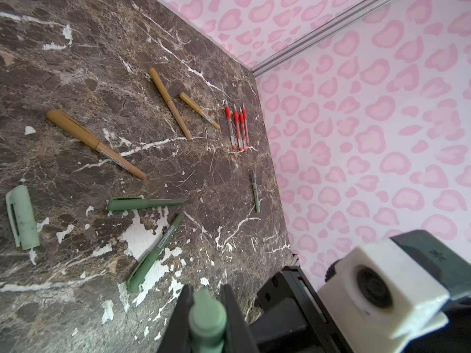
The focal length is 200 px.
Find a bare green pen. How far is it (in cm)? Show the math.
Pixel: (256, 196)
Edges: (252, 170), (258, 212)
Apparent size = sqrt((258 - 252)^2 + (212 - 170)^2) = 42 px
Actual size ≈ 12.2 cm
Depth = focal length * actual size / apparent size = 200 * 12.2 / 42 = 58.1 cm
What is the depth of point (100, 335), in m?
0.236
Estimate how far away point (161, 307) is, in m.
0.305
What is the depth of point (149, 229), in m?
0.312
